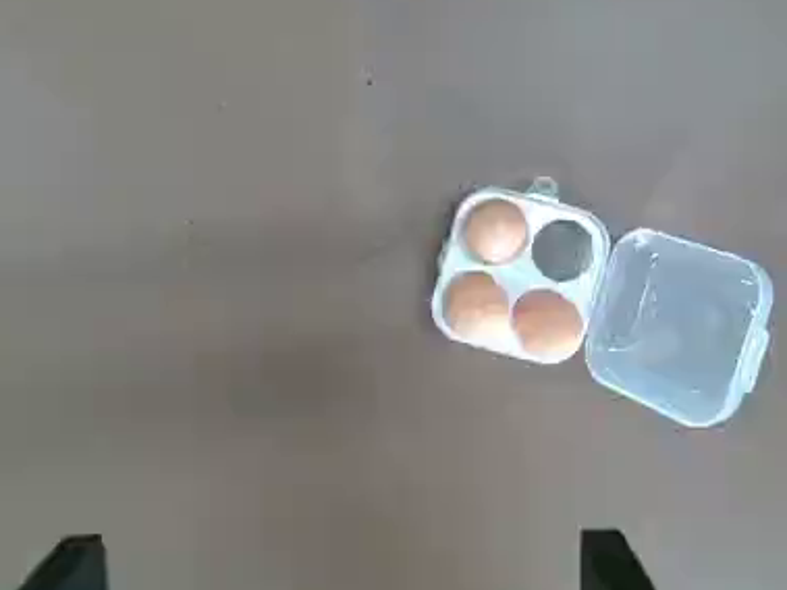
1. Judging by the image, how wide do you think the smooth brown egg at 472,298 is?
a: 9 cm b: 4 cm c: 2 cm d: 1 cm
b: 4 cm
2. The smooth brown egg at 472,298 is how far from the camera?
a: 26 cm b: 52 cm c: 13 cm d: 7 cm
b: 52 cm
